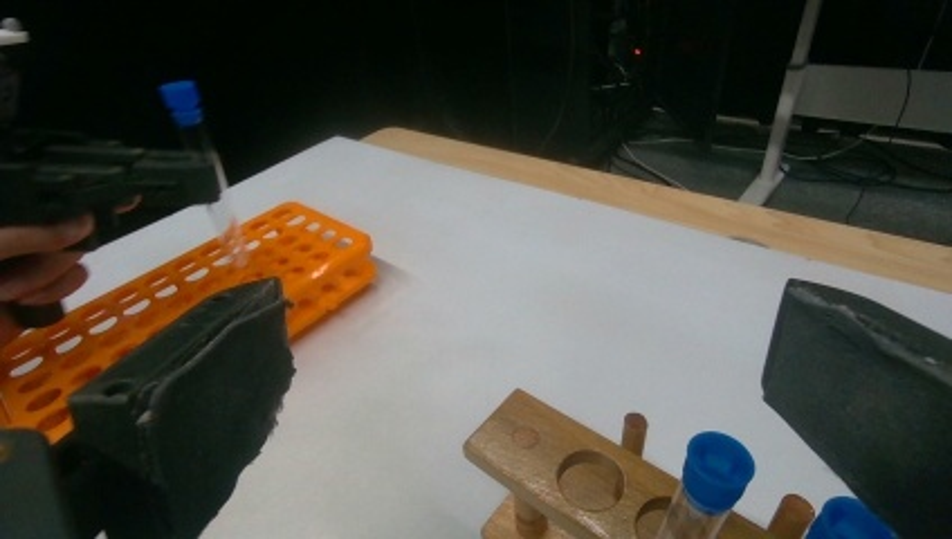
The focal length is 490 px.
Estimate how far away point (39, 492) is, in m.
0.047
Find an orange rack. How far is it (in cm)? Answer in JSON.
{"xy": [308, 252], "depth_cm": 38.0}
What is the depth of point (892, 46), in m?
1.484
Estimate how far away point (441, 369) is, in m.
0.330
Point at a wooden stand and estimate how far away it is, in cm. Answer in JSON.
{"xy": [582, 483], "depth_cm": 17.4}
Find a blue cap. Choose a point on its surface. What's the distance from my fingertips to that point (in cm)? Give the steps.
Where the fingertips would meet: pixel (513, 297), depth ≈ 11.2 cm
Blue cap: pixel (719, 463), depth ≈ 12.7 cm
Ahead = object depth − fingertip depth = 12.7 − 11.2 = 1.5 cm
Right of the fingertips ≈ 5.5 cm
Down from the fingertips ≈ 4.5 cm
Distance = √(ahead² + right² + down²) = √(1.5² + 5.5² + 4.5²) = 7.3 cm
